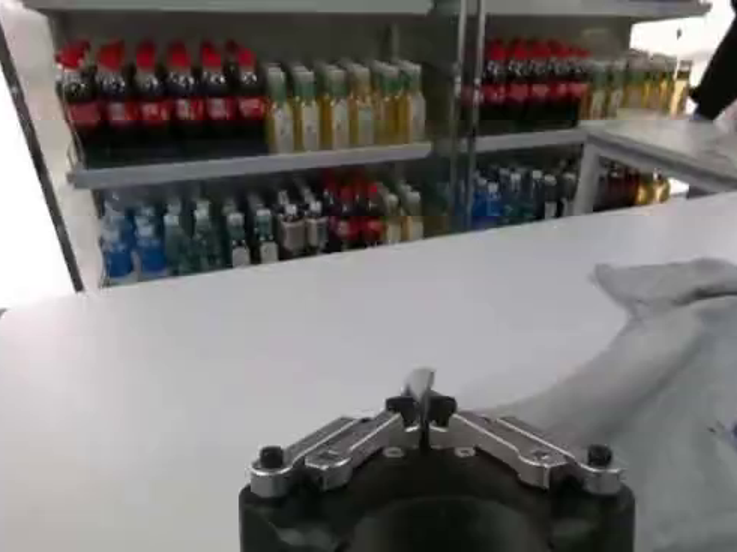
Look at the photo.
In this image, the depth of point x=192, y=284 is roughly 52.5 cm.
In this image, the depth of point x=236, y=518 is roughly 28.2 cm.
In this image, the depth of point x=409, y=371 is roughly 39.5 cm.
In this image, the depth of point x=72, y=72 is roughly 109.5 cm.
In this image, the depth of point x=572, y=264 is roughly 56.0 cm.
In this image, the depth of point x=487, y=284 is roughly 51.9 cm.
